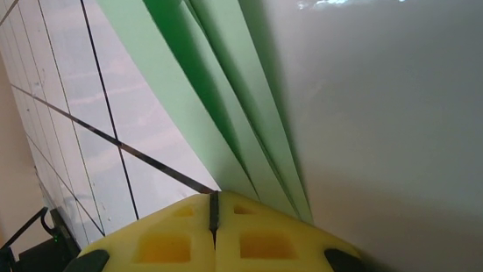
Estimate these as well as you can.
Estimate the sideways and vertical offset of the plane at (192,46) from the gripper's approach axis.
left 0.6 centimeters; up 4.5 centimeters
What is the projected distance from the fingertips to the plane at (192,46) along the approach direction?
0.7 centimeters
